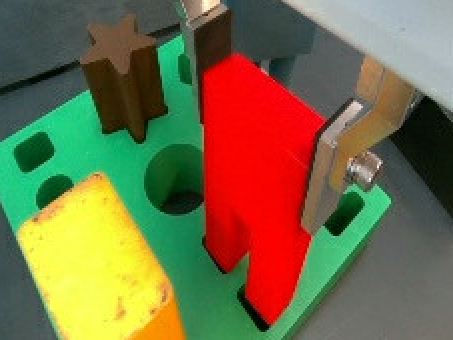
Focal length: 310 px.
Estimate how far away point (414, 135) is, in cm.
31.4
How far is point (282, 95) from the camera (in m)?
0.142
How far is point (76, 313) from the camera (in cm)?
9.3
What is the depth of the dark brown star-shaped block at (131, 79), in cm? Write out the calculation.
True size: about 5.1 cm
Edge pixels: (90, 89), (158, 73)
Apparent size = sqrt((158 - 90)^2 + (89 - 73)^2) = 70 px
Distance from the camera = focal length * true size / apparent size = 310 * 5.1 / 70 = 22.6 cm
